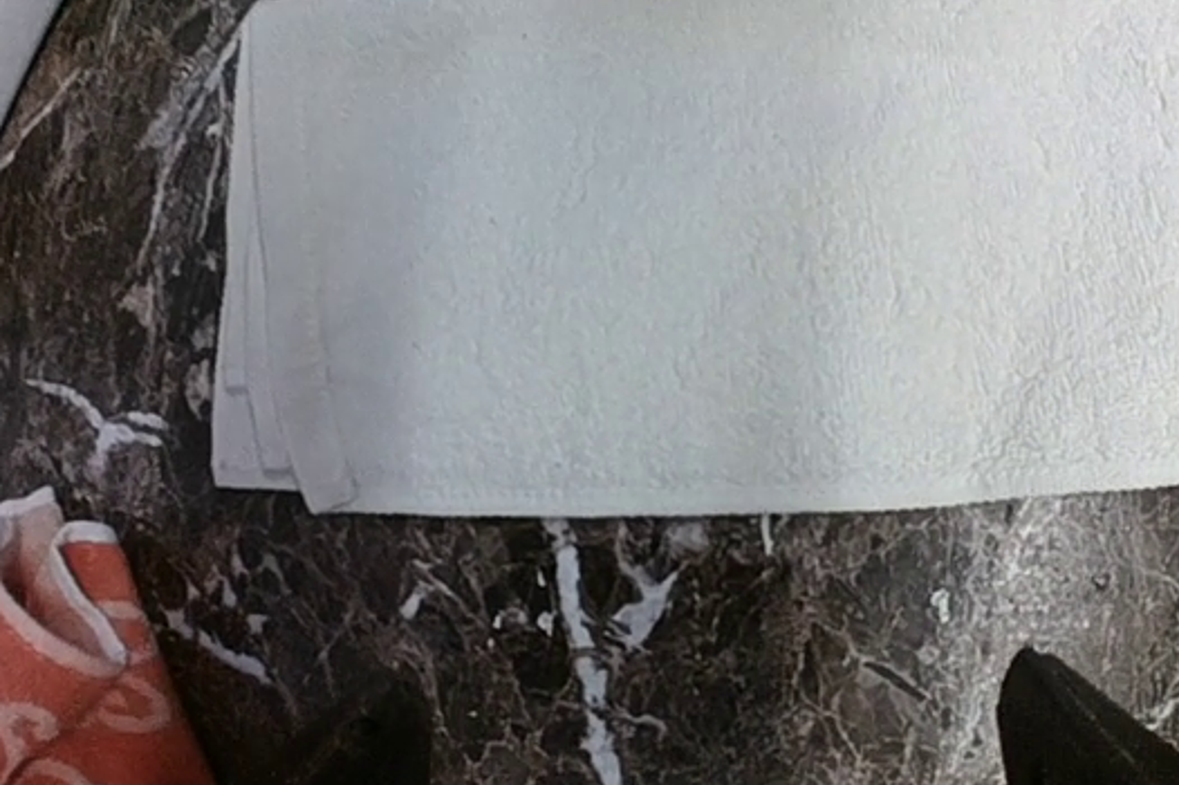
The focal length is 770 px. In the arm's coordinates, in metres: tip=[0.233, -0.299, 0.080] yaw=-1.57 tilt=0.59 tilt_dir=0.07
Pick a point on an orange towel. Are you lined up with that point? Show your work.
Orange towel: at (101, 763)
Spot straight below the gripper: (729, 606)
Gap right in the picture ≈ -0.167 m
Gap up in the picture ≈ -0.058 m
Picture right, in the arm's axes = (cos(yaw), sin(yaw)) = (cos(-1.57), sin(-1.57)) = (0.001, -1.000)
Picture up, in the arm's axes = (-sin(yaw), cos(yaw)) = (1.000, 0.001)
Move = gap right × picture right + gap up × picture up = -0.167 × (0.001, -1.000) + (-0.058) × (1.000, 0.001) = (-0.058, 0.167) m
Goal = tip + move = (0.233, -0.299) + (-0.058, 0.167) = (0.175, -0.132) m
Distance to move = √((-0.058)² + 0.167²) = 0.177 m
Lined up (within 0.02 m)? 0.177 ≥ 0.02, so no
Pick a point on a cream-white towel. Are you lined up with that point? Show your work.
Cream-white towel: at (704, 229)
Spot straight below the gripper: (729, 606)
Gap right in the picture ≈ -0.003 m
Gap up in the picture ≈ 0.079 m
Picture right, in the arm's axes = (cos(yaw), sin(yaw)) = (cos(-1.57), sin(-1.57)) = (0.001, -1.000)
Picture up, in the arm's axes = (-sin(yaw), cos(yaw)) = (1.000, 0.001)
Move = gap right × picture right + gap up × picture up = -0.003 × (0.001, -1.000) + 0.079 × (1.000, 0.001) = (0.079, 0.003) m
Goal = tip + move = (0.233, -0.299) + (0.079, 0.003) = (0.312, -0.296) m
Distance to move = √(0.079² + 0.003²) = 0.079 m
Lined up (within 0.02 m)? 0.079 ≥ 0.02, so no
